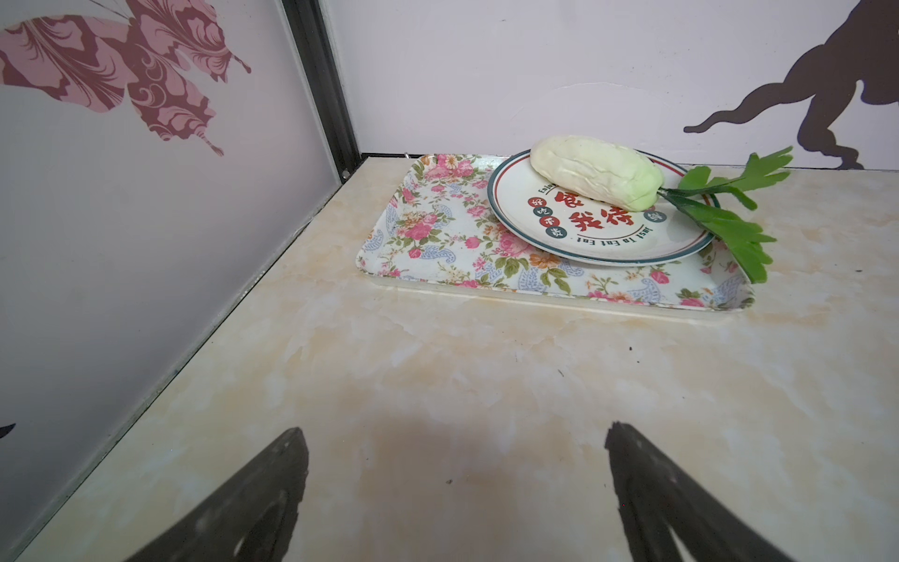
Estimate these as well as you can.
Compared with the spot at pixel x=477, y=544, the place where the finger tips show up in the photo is higher.
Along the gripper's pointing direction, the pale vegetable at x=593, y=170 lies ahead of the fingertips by 9.2 inches.
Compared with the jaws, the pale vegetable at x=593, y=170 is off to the right.
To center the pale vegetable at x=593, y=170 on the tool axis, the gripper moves 5.1 inches to the right and 1.3 inches up.
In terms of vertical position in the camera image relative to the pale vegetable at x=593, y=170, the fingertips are further down.
